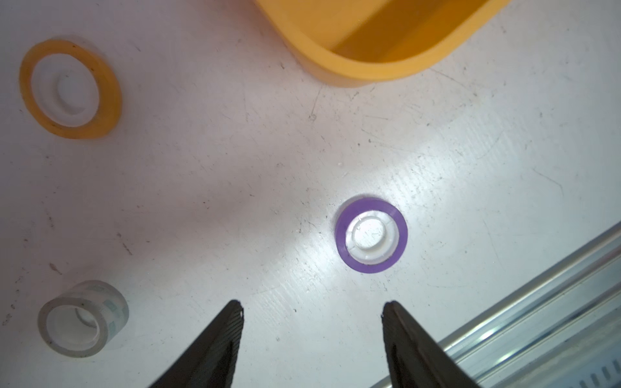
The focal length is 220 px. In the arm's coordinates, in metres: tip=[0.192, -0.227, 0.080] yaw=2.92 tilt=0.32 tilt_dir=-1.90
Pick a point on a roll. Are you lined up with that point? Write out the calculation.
Roll: at (95, 301)
Where the gripper would land: (307, 247)
Offset right in the image ~ -0.149 m
Offset up in the image ~ -0.030 m
Image right, in the arm's axes = (cos(yaw), sin(yaw)) = (cos(2.92), sin(2.92)) = (-0.976, 0.220)
Image up, in the arm's axes = (-sin(yaw), cos(yaw)) = (-0.220, -0.976)
Move = offset right * image right + offset up * image up = -0.149 * (-0.976, 0.220) + (-0.030) * (-0.220, -0.976) = (0.152, -0.003) m
New position = tip + move = (0.192, -0.227) + (0.152, -0.003) = (0.344, -0.230) m
Distance to move = sqrt(0.152**2 + (-0.003)**2) = 0.152 m
Lined up (within 0.02 m)? 0.152 >= 0.02, so no
